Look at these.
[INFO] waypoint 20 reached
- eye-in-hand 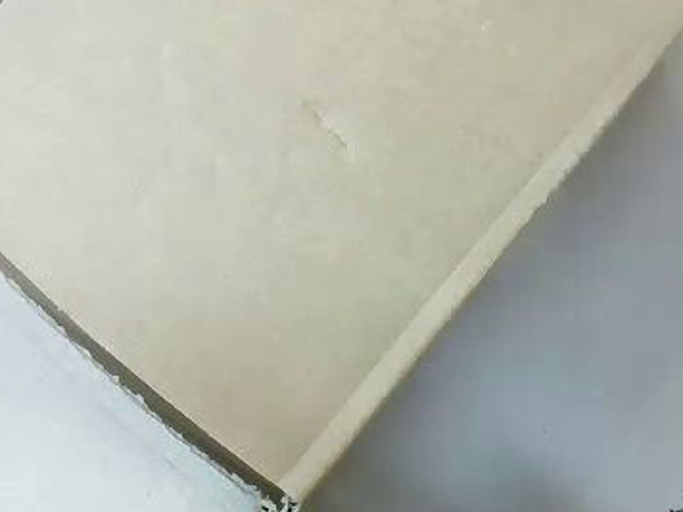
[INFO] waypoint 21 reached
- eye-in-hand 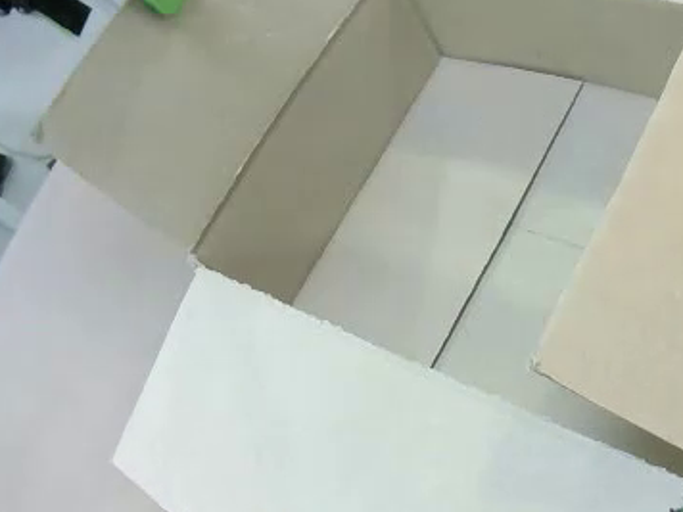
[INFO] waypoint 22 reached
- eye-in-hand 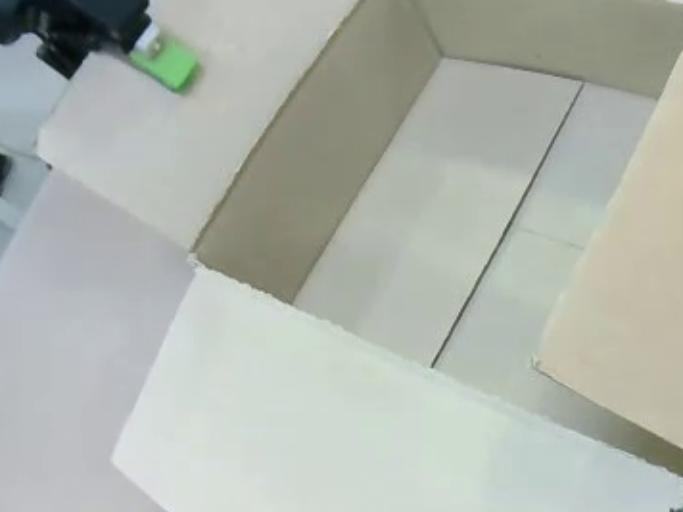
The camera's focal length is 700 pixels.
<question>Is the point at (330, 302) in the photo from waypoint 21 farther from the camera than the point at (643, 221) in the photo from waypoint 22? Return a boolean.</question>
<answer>True</answer>
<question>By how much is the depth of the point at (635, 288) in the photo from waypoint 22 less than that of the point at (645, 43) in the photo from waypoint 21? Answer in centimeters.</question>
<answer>13.2 centimeters.</answer>
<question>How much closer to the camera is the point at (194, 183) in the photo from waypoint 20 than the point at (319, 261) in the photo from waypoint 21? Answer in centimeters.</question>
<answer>37.4 centimeters.</answer>
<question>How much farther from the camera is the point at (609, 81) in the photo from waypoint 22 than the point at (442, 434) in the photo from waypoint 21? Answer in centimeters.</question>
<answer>14.6 centimeters.</answer>
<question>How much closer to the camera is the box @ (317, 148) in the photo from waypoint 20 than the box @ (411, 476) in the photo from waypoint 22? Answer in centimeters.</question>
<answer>12.0 centimeters.</answer>
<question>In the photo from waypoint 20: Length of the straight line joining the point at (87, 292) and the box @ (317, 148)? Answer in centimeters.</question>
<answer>6.3 centimeters.</answer>
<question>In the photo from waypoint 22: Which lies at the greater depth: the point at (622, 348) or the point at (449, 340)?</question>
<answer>The point at (449, 340).</answer>
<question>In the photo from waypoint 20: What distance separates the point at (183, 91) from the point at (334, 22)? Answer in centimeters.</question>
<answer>4.1 centimeters.</answer>
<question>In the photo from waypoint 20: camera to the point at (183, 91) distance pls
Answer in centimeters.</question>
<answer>16.5 centimeters.</answer>
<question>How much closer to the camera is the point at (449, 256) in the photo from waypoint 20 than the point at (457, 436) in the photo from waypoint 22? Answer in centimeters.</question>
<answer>11.8 centimeters.</answer>
